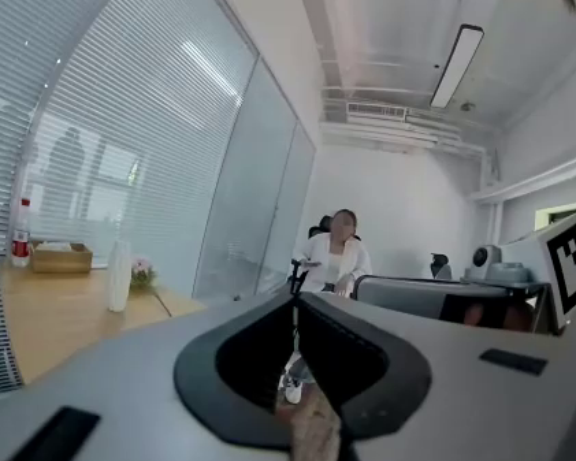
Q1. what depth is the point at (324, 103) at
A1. 314.0 cm

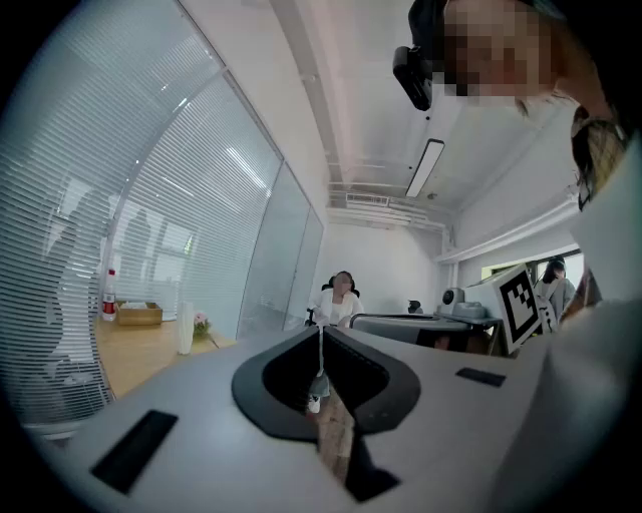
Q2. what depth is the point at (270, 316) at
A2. 176.7 cm

